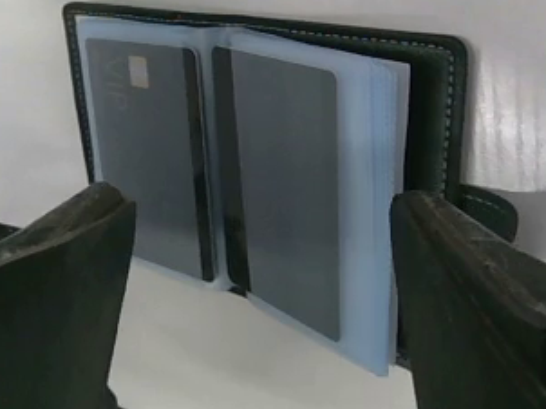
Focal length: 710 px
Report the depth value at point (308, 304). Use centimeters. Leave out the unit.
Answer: 23.4
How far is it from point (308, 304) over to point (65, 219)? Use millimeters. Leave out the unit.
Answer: 127
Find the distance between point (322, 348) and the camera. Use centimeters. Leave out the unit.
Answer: 25.3
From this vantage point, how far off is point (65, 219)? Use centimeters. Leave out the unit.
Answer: 11.9
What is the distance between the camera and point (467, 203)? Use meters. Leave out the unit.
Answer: 0.194
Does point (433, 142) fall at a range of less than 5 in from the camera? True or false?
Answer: False
